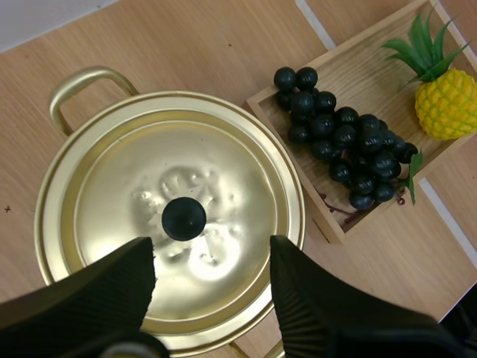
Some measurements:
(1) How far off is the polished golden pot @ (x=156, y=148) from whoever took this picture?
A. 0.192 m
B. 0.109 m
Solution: A. 0.192 m
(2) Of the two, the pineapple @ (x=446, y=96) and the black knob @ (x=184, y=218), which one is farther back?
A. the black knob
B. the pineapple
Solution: B. the pineapple
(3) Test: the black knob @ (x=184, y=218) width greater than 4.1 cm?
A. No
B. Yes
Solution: A. No
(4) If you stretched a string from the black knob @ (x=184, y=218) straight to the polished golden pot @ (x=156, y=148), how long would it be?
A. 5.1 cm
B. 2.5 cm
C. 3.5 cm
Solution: A. 5.1 cm
